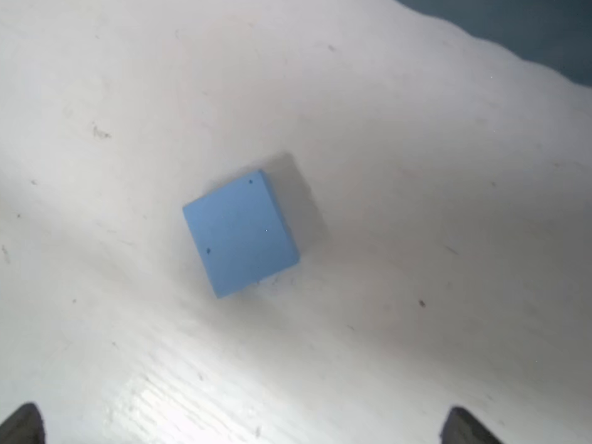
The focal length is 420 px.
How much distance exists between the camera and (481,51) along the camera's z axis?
0.460 ft

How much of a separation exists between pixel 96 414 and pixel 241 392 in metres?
0.055

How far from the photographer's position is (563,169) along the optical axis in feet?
0.462

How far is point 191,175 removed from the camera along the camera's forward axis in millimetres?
144

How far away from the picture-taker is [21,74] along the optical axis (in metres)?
0.145

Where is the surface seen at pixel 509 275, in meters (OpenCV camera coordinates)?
(0.065, 0.015, 0.142)

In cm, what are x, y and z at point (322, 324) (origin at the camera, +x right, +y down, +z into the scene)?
(0.8, 3.1, 14.5)

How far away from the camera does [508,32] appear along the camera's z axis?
12.7 cm

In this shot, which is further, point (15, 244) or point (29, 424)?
point (15, 244)

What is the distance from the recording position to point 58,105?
14.5cm

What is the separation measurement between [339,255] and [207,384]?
0.062m

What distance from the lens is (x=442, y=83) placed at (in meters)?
0.141

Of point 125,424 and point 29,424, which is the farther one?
point 125,424

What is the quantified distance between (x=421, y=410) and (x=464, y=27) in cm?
11.3

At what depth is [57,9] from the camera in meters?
0.144

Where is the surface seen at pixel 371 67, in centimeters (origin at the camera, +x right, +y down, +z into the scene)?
(2.4, -4.8, 14.1)

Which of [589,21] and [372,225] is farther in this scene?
[372,225]

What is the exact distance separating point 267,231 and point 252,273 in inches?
0.51

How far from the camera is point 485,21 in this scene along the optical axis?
126mm

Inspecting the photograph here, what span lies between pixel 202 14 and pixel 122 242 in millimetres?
81

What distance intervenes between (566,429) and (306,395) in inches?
3.08
